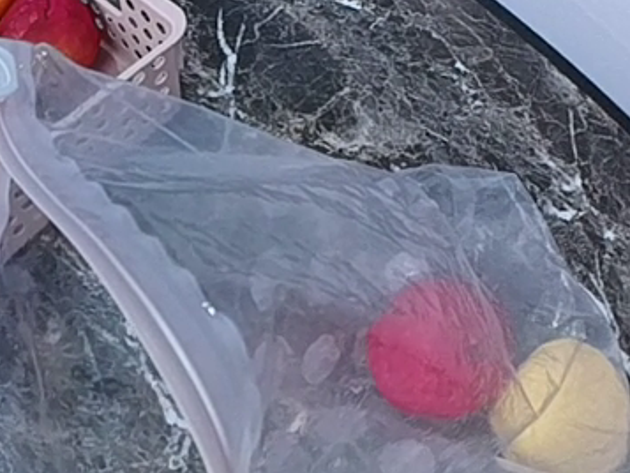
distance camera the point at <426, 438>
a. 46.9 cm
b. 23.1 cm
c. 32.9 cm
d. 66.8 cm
c
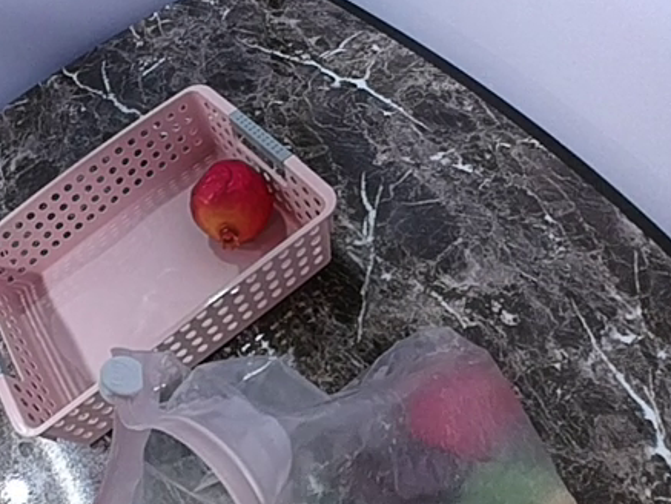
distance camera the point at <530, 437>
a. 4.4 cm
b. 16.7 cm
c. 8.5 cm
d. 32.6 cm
d
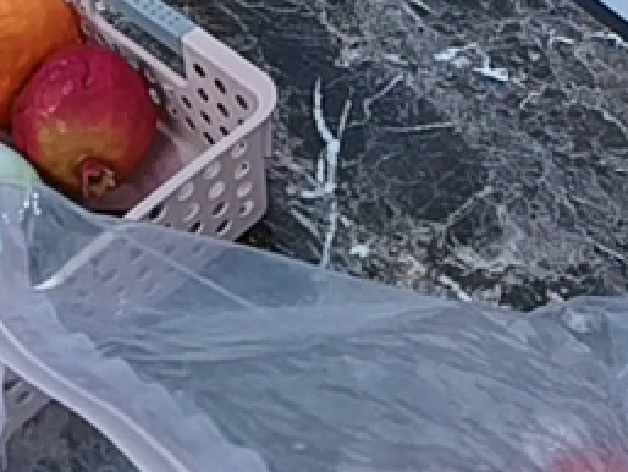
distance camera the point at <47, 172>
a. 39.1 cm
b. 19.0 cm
a
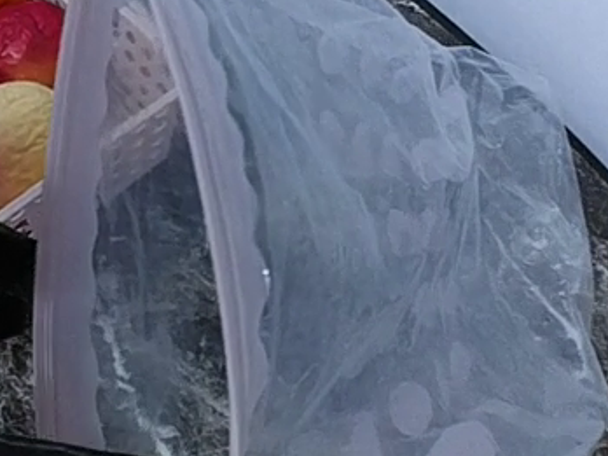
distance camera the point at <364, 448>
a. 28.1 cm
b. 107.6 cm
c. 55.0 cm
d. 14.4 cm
a
